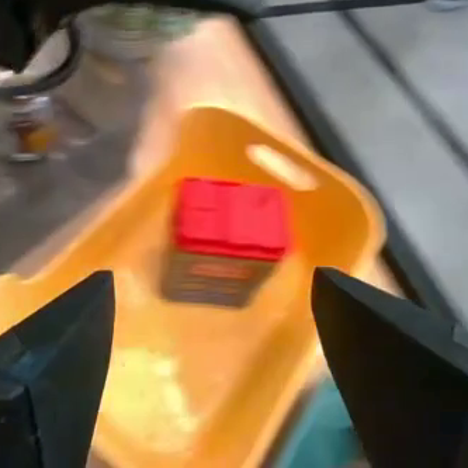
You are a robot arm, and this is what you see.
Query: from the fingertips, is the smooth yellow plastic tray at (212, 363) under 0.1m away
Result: No
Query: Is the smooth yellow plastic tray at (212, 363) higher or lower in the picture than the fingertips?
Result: Lower
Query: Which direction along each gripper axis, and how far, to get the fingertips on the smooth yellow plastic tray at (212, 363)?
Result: 0.015m right; 0.134m down; 0.141m forward
